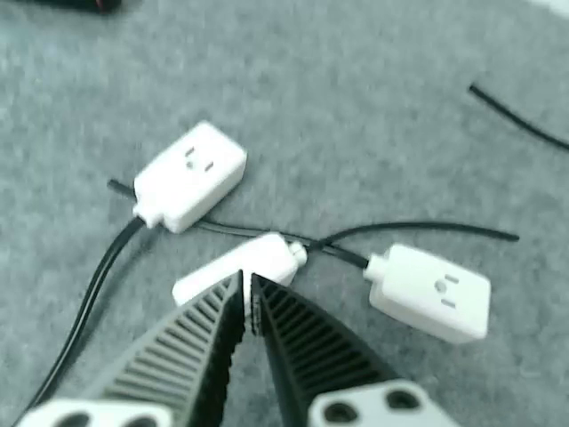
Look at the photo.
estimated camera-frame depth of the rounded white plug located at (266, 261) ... 13.8cm
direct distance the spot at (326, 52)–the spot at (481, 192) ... 10.6cm
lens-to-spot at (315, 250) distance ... 16.3cm
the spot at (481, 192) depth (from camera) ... 20.0cm
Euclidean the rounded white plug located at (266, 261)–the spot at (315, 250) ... 3.1cm
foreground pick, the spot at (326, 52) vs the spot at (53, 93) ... the spot at (53, 93)
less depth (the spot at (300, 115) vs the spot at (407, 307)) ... the spot at (407, 307)
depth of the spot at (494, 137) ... 21.8cm
